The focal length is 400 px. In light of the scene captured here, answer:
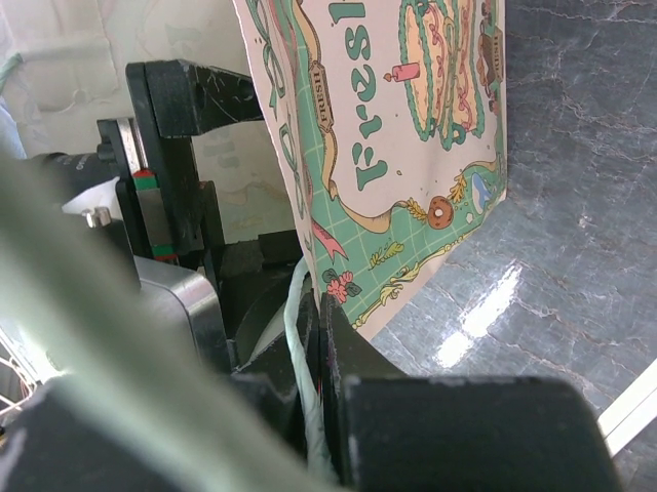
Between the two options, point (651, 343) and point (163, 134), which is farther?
point (651, 343)

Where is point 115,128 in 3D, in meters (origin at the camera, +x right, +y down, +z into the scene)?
(-0.070, -0.039, 0.131)

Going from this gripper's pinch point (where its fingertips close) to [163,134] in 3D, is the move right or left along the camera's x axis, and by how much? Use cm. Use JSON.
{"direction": "left", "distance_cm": 5.1}

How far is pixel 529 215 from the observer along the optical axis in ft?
1.025

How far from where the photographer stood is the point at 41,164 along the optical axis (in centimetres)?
16.1

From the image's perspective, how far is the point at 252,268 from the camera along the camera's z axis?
202 millimetres

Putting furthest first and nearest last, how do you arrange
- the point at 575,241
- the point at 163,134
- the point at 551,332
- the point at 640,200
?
1. the point at 551,332
2. the point at 575,241
3. the point at 640,200
4. the point at 163,134

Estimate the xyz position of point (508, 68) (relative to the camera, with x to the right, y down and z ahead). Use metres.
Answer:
(0.135, -0.133, 0.296)

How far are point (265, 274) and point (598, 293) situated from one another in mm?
260

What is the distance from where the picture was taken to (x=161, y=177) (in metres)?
0.137

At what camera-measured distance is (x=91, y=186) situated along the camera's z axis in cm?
15.2

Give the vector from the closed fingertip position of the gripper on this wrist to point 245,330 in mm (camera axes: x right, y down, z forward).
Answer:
(-31, 13, 15)

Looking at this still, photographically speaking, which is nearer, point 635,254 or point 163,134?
point 163,134

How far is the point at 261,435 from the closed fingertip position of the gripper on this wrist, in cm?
11.0

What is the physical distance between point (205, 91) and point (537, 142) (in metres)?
0.260

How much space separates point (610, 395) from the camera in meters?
0.314

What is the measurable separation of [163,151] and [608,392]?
362 millimetres

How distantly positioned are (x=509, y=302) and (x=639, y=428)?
0.132 metres

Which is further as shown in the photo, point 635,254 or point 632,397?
point 632,397

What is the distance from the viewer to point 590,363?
315mm

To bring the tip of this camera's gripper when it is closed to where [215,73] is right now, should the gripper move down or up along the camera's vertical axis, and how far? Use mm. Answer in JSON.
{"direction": "up", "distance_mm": 81}

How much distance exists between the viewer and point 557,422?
32mm

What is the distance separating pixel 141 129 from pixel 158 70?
20mm

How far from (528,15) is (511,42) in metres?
0.019

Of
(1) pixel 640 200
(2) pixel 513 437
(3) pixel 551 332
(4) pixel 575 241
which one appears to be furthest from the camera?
(3) pixel 551 332

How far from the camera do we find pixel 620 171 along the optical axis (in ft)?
0.912

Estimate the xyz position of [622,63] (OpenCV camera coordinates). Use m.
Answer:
(0.197, -0.122, 0.264)
